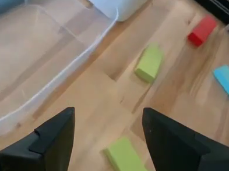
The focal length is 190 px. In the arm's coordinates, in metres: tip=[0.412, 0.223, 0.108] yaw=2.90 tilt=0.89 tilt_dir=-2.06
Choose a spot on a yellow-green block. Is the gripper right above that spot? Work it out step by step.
Yellow-green block: pixel (126, 161)
Where the gripper would land: (73, 150)
Error right in the picture: about 0.058 m
Error up in the picture: about -0.010 m
Picture right, in the arm's axes = (cos(yaw), sin(yaw)) = (cos(2.90), sin(2.90)) = (-0.971, 0.239)
Picture up, in the arm's axes = (-sin(yaw), cos(yaw)) = (-0.239, -0.971)
Move = error right * picture right + error up * picture up = 0.058 * (-0.971, 0.239) + (-0.010) * (-0.239, -0.971) = (-0.054, 0.024) m
Goal = tip + move = (0.412, 0.223) + (-0.054, 0.024) = (0.358, 0.247) m
Length of the move = sqrt((-0.054)^2 + 0.024^2) = 0.059 m
Lined up (within 0.02 m)? 0.059 >= 0.02, so no
